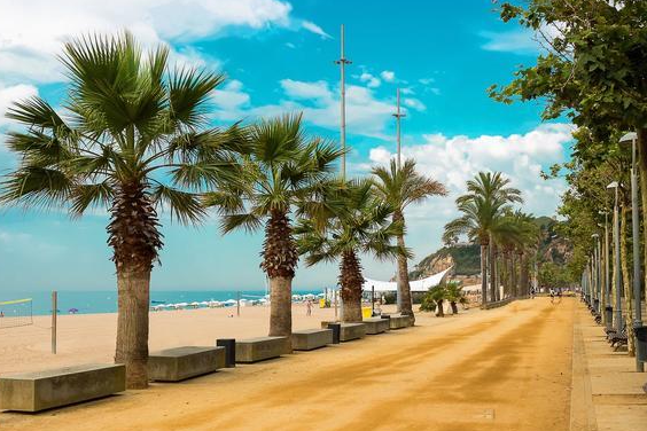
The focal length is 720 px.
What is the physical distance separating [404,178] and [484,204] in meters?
23.0

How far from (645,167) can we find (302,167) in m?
10.9

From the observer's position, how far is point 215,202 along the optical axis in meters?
20.5

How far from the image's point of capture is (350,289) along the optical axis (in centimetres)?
3035

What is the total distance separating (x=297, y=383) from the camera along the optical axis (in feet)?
47.8

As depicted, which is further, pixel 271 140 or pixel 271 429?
pixel 271 140

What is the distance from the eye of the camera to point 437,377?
49.4 ft

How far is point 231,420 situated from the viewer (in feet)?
33.7

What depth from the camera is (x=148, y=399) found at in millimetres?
12567

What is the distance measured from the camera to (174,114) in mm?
14299

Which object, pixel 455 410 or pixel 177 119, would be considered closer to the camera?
pixel 455 410

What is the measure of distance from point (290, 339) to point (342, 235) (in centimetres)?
885

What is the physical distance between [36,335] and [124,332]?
2240cm

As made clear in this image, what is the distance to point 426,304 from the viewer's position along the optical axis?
173 ft

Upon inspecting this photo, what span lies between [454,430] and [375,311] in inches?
1900

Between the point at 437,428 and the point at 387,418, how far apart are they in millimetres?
902

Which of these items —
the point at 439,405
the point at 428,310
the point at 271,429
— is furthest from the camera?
the point at 428,310

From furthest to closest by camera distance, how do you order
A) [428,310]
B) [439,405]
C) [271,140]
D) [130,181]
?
[428,310] > [271,140] > [130,181] > [439,405]

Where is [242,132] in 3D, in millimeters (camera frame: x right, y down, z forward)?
(-1753, -1801, 15656)

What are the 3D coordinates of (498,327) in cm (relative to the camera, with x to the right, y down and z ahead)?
(815, 522, 3387)

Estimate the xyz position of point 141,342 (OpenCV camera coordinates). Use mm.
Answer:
(-3563, 2483, 14095)

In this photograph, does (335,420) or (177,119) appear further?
(177,119)

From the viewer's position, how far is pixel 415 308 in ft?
211
